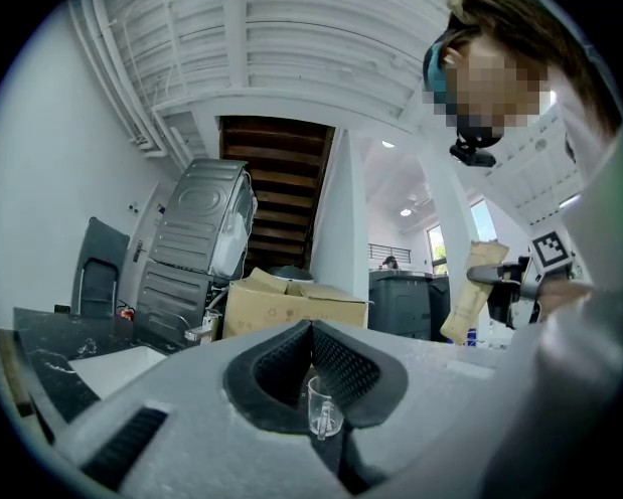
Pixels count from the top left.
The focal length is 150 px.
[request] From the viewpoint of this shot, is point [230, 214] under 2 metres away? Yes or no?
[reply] Yes
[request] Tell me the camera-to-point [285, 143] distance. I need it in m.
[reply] 1.52 metres
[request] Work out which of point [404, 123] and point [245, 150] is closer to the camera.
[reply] Point [404, 123]
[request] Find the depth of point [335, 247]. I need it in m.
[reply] 1.25 metres
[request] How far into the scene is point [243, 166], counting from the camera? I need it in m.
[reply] 0.99 metres
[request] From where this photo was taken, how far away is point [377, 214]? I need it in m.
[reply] 5.49 metres
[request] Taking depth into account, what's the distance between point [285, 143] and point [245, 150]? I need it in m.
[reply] 0.49 metres
